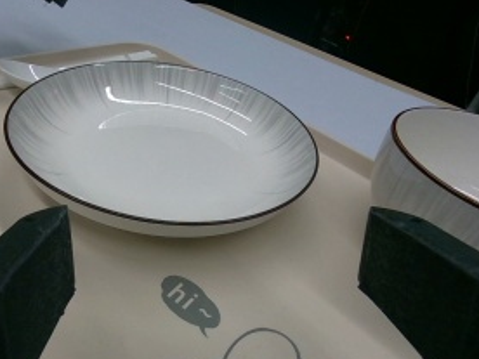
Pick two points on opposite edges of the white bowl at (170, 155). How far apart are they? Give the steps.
Real size: about 17.5 cm
Edges: (6, 123), (313, 174)
Size in the image = sqrt((313 - 6)^2 + (174 - 123)^2) = 311 px
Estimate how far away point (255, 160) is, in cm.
26.8
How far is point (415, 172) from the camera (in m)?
0.165
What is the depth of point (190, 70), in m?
0.294
